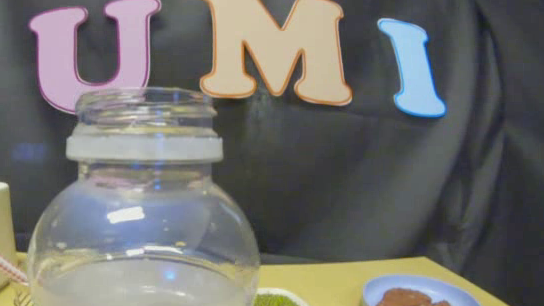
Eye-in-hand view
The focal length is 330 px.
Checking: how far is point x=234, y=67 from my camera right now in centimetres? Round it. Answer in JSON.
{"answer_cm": 63}

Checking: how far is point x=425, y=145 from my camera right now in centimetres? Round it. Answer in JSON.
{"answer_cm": 74}

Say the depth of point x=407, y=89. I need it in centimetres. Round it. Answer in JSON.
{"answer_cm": 74}

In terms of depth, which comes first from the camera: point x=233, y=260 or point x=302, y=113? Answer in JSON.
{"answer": "point x=233, y=260"}

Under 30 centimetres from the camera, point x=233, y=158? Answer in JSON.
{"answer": false}

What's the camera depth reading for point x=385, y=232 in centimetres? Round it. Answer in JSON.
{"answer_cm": 71}

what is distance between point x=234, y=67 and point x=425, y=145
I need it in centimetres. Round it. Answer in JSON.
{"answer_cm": 48}

